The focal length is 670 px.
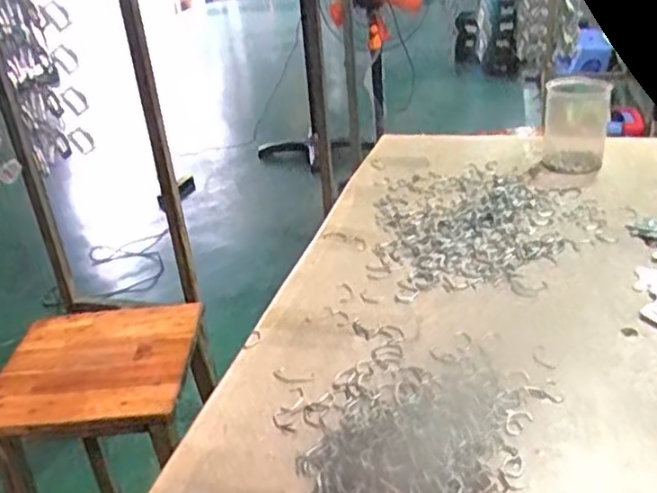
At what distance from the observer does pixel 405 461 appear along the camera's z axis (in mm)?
502

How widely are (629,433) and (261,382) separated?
353 mm

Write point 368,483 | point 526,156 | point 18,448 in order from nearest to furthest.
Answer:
point 368,483 → point 526,156 → point 18,448

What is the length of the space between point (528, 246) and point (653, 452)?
37.7 centimetres

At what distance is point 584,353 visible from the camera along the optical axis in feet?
2.29

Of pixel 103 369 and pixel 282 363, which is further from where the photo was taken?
pixel 103 369

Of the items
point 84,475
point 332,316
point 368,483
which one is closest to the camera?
point 368,483

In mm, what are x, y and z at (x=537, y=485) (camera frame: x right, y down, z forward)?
(173, 197, 550)

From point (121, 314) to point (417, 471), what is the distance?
2.630 ft

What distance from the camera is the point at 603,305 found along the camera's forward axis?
30.13 inches

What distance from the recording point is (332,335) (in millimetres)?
765

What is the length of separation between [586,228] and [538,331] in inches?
10.63

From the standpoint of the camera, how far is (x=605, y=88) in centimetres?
108.2

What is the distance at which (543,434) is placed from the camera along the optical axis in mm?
601

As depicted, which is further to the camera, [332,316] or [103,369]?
[103,369]

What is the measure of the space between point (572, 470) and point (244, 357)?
35.3 cm

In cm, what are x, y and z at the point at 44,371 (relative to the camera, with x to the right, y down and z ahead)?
(-43.9, 19.2, 103.1)

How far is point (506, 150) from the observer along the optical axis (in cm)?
121.2

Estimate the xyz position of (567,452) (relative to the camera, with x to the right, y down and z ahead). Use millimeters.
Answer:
(207, 179, 578)

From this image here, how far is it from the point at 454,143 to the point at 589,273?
0.49 meters

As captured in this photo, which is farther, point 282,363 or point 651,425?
point 282,363

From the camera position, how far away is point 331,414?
25.37 inches

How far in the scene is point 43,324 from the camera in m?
1.15
